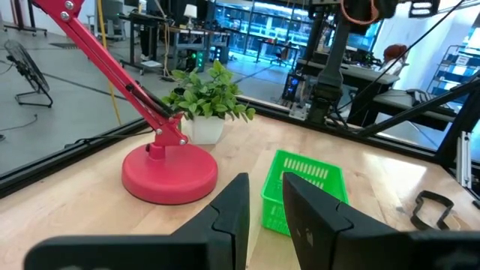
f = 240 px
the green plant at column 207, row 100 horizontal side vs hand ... left
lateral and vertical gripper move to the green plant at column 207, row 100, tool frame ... 74 mm to the left / 31 mm down
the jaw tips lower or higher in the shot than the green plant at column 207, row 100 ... lower
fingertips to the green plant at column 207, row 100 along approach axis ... 340 mm
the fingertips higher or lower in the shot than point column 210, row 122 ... lower
